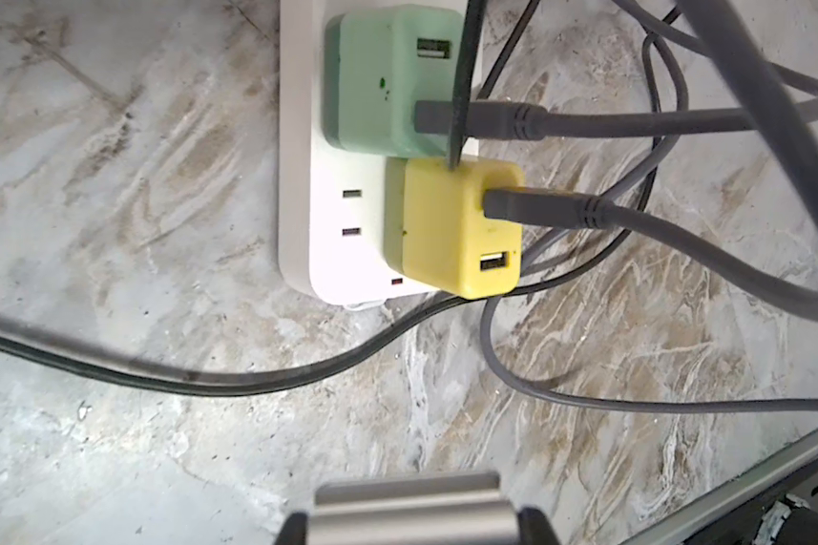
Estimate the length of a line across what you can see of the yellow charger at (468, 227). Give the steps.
Real size ≈ 4.1 cm
Endpoints: (399, 224), (521, 231)
Size in pixels = √((521 − 399)² + (231 − 224)²) = 122 px
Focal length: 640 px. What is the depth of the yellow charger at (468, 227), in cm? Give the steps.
Depth = focal length × real size / size in pixels = 640 × 4.1 / 122 = 21.5 cm
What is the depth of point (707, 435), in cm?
42.9
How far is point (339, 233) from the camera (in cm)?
22.5
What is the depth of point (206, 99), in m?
0.224
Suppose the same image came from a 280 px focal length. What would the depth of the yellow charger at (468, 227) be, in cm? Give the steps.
Depth = focal length × real size / size in pixels = 280 × 4.1 / 122 = 9.4 cm
